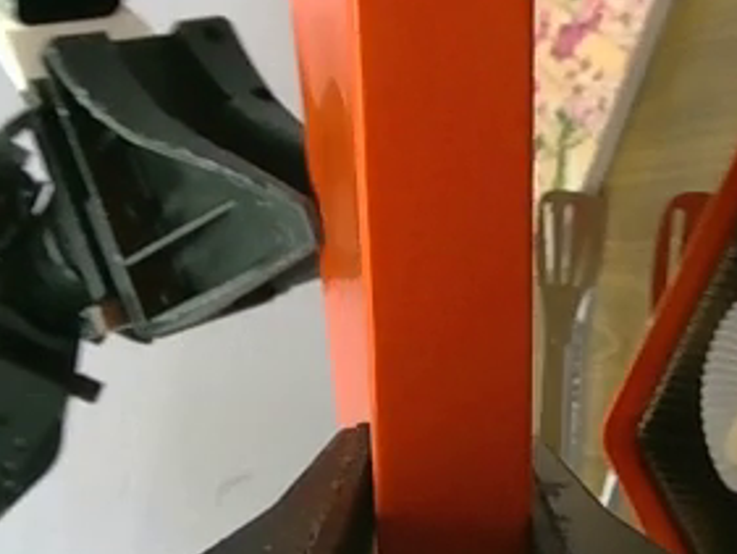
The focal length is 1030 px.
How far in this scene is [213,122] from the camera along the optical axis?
313 millimetres

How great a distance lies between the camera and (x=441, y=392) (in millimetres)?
98

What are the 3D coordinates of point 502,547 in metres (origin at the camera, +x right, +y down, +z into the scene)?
(0.013, 0.027, 0.104)

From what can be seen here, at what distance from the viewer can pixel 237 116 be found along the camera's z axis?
1.020 ft

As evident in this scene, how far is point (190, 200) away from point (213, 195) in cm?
1.0

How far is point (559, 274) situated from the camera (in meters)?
0.601

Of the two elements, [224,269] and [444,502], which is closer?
[444,502]

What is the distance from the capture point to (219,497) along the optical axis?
3.010ft

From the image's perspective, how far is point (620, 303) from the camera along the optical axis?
0.536m

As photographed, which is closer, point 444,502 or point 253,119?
point 444,502

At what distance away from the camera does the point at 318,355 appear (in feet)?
3.007

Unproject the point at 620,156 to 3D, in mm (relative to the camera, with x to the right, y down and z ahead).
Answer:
(139, -72, 558)

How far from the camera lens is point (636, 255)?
20.79 inches

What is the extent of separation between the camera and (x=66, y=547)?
887 mm

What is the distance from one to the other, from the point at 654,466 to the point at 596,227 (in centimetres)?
19.3

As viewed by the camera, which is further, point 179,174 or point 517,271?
point 179,174

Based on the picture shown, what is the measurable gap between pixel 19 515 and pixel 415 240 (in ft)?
2.809

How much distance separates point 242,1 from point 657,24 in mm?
404

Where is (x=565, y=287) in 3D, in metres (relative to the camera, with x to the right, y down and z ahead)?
(0.114, 0.001, 0.593)

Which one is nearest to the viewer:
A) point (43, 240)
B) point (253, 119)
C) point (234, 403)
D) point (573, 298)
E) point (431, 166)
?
point (431, 166)

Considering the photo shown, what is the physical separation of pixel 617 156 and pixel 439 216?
49.3cm

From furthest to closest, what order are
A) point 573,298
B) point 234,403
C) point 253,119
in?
1. point 234,403
2. point 573,298
3. point 253,119
